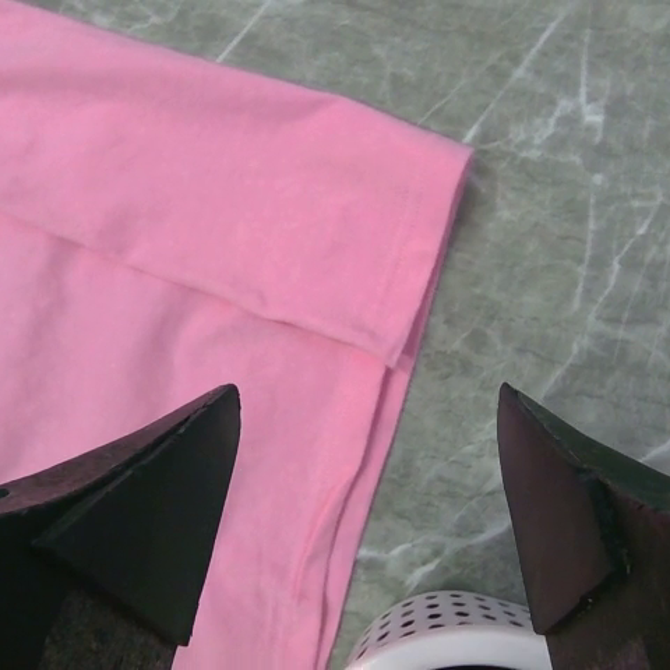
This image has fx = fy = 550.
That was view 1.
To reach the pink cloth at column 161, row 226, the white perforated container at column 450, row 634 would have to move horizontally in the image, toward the left.
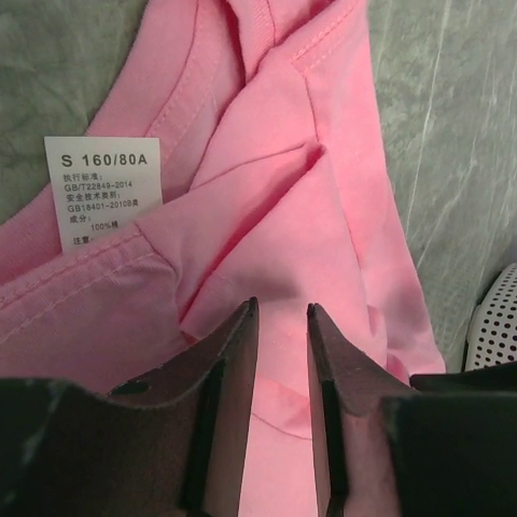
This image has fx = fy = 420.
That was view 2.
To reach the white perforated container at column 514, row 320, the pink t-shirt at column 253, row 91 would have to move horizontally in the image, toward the right.
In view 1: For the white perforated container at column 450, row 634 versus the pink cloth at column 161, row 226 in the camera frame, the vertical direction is down.
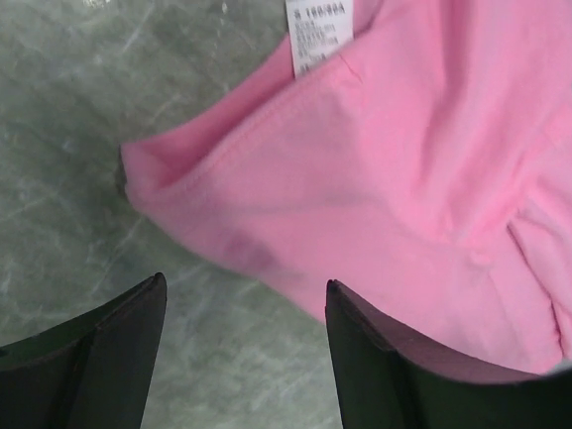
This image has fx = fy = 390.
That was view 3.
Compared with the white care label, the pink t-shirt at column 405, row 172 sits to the right in the photo.
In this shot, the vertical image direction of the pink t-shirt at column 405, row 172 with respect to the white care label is down.
